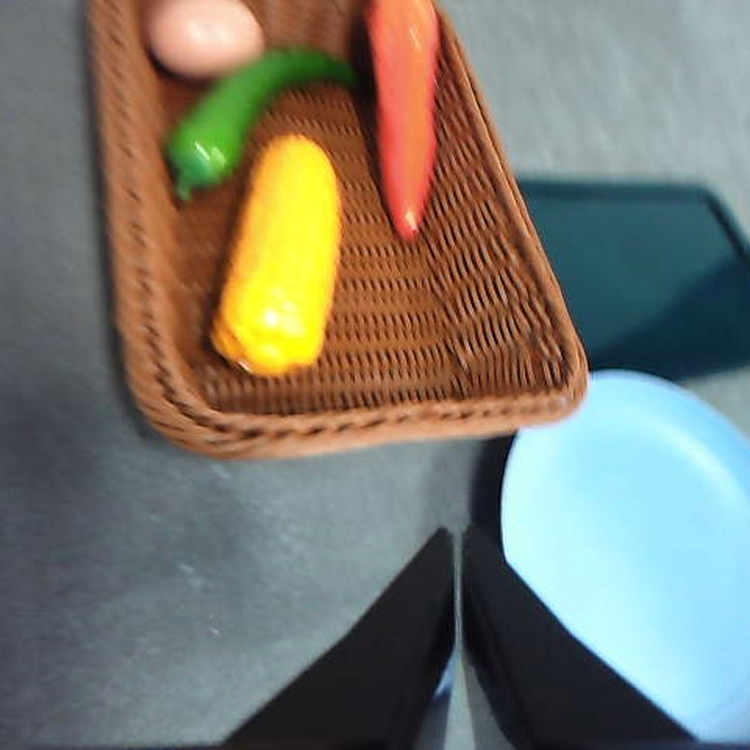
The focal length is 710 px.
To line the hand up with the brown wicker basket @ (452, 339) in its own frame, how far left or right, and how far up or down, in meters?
Left: 0.005 meters, then down: 0.042 meters.
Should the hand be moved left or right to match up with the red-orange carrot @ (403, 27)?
Left.
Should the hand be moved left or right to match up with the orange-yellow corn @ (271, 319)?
Left.
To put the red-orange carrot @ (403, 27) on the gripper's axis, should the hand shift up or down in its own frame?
Up.
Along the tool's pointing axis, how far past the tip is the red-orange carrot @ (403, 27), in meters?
0.331 meters.
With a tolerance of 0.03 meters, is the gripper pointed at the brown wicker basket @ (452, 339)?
No.
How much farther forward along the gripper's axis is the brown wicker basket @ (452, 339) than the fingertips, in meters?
0.253 meters.
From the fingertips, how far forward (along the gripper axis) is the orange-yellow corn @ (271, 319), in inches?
6.6 inches.
